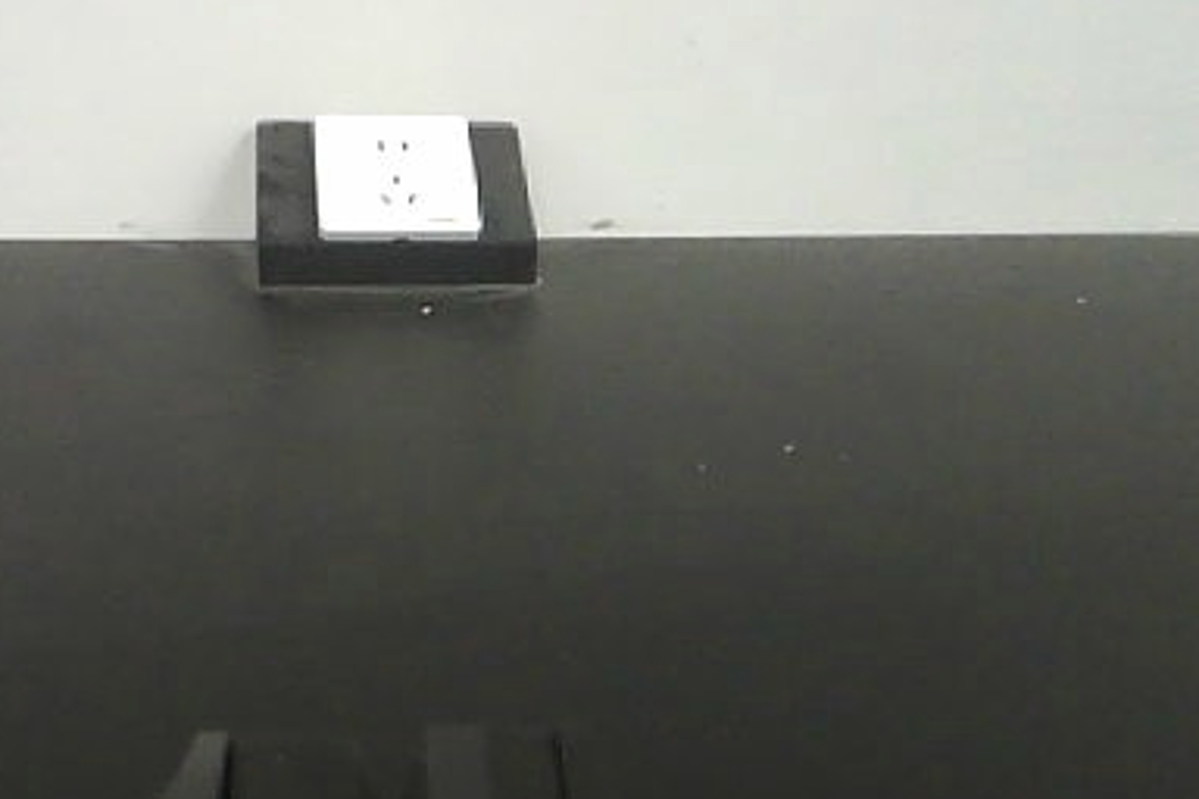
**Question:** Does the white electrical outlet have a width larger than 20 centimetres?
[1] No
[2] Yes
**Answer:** 1

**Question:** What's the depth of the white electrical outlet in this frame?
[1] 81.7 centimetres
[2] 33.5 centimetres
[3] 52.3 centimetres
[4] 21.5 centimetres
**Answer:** 1

